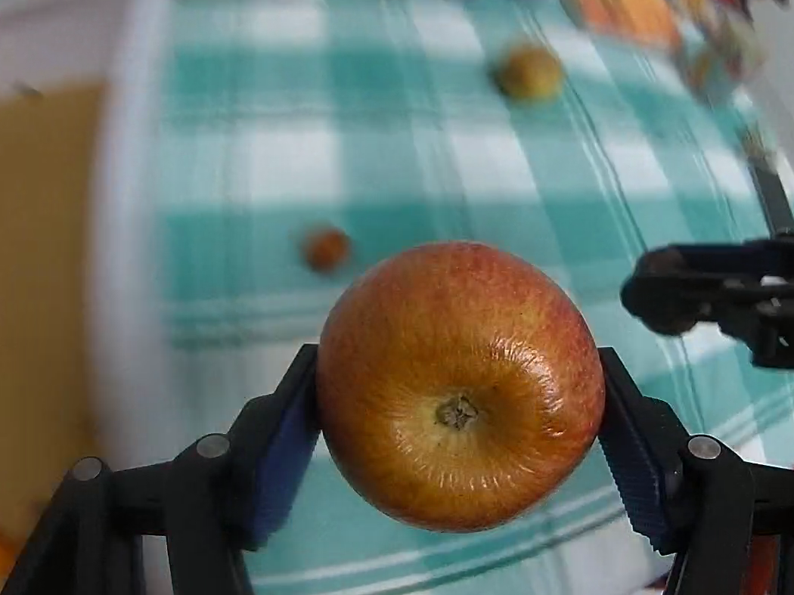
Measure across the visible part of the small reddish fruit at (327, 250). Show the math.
True span ≈ 3.2 cm
Edges: (303, 250), (350, 250)
Span in pixels = 350 − 303 = 47 px
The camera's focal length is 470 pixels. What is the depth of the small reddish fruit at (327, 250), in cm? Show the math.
Depth = focal length × true span ÷ span in pixels = 470 × 3.2 ÷ 47 = 32.0 cm
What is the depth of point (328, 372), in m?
0.09
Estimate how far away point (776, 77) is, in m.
1.86
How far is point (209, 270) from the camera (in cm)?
28.1
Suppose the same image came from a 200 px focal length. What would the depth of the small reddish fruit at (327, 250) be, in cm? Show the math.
Depth = focal length × true span ÷ span in pixels = 200 × 3.2 ÷ 47 = 13.6 cm
